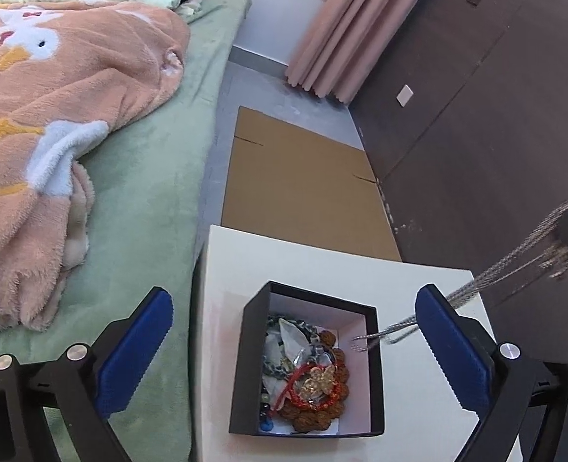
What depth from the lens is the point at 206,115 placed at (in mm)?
435

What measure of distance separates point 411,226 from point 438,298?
1106 mm

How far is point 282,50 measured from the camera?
1496mm

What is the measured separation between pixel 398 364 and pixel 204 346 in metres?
0.21

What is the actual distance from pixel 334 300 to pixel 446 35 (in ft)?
4.55

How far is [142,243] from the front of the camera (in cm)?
26.5

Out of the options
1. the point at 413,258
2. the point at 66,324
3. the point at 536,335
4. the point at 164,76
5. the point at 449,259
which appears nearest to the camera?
the point at 66,324

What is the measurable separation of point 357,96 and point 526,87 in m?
1.13

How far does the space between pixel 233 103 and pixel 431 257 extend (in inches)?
41.57

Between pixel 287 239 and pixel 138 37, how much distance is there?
72.3cm

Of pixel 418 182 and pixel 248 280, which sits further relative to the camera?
pixel 418 182

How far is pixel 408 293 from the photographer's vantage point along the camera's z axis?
0.38 meters

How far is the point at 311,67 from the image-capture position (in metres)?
1.45

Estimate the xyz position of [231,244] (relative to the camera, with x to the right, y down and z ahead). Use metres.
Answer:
(-0.053, 0.014, 0.305)

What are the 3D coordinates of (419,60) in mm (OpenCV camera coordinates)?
(652, -804, 1182)

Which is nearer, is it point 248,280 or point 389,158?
point 248,280

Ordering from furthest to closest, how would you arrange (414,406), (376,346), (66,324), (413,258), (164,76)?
(413,258)
(164,76)
(414,406)
(376,346)
(66,324)

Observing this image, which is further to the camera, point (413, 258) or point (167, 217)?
point (413, 258)

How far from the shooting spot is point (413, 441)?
24.7 cm

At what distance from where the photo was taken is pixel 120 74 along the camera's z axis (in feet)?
1.06

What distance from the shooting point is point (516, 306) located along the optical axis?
635 millimetres

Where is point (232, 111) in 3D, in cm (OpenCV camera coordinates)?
(-22.7, -51.6, 123.9)

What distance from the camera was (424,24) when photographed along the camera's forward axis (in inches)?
45.50
